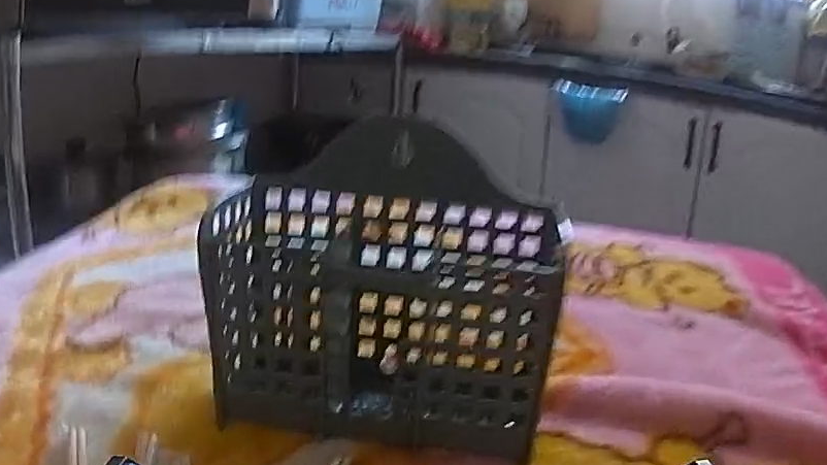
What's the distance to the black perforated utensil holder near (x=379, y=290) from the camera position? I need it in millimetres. 292 mm
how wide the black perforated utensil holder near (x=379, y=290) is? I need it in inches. 6.8 in
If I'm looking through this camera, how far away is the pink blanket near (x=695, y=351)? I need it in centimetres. 44.4 cm
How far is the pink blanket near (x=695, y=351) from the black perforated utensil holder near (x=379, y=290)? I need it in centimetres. 27.9 cm
